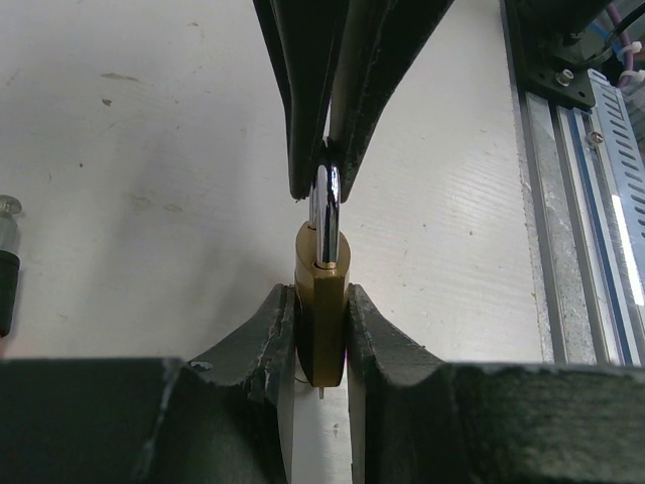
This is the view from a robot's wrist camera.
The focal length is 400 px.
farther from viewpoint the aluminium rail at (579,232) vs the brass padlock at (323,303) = the aluminium rail
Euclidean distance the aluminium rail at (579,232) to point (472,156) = 0.087 meters
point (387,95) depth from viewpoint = 0.097 meters
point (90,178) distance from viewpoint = 0.159 meters
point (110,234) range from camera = 0.153 meters
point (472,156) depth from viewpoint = 0.244 meters
